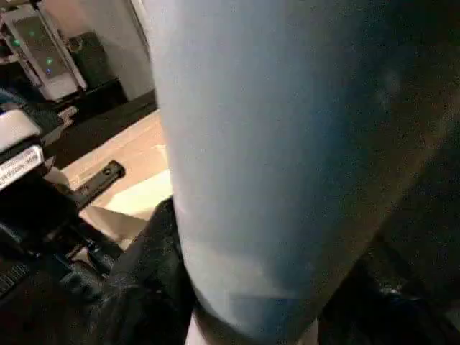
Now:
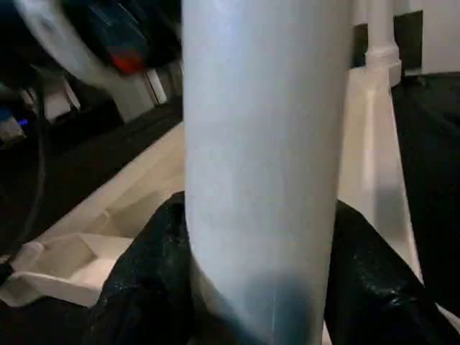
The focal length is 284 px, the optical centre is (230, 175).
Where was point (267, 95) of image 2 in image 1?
out of view
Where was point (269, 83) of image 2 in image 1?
out of view
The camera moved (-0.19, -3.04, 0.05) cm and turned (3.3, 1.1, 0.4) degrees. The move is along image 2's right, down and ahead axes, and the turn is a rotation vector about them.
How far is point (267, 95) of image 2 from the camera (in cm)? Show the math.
Same point in image 1: out of view, so can't triangulate
Depth ≈ 5.9 cm
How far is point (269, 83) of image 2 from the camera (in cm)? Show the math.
Same point in image 1: out of view, so can't triangulate
Depth ≈ 5.8 cm
